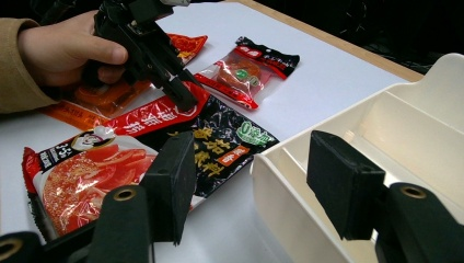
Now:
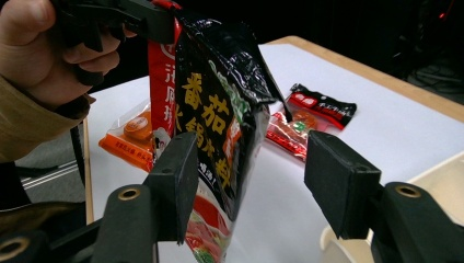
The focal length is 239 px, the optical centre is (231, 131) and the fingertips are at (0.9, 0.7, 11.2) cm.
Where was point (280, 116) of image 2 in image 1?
[222, 64]
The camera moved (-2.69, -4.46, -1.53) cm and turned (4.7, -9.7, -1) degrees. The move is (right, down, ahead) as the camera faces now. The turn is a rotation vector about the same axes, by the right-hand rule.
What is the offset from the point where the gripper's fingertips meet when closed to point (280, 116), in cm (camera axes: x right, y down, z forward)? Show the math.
Match in image 1: (222, 64)
Lens distortion: small
Without the rotation = (222, 64) rotated by (-4.7, 9.7, 1) degrees = (263, 85)
Disparity in y = 85 - 116 = -31 px
Pixels from centre = 85 - 131 = -46 px
Depth = (focal length * move down - pixels from centre * move ahead) / disparity = (239 * (-4.46) - (-46) * (-1.53)) / (-31) = (-1065.94 - 70.38) / (-31) = -1136.32 / (-31) = 36.7 cm
Right of the camera = (x - centre x) * depth / focal length = (280 - 231) * 36.7 / 239 = 7.5 cm
Down from the camera = (y - centre y) * depth / focal length = (116 - 131) * 36.7 / 239 = -2.3 cm
From the fingertips = (right, down, depth) - fingertips = (7.5, -2.3, 36.7) - (0.9, 0.7, 11.2) = (6.6, -3.0, 25.5) cm
Is that point where the fingertips would close? no
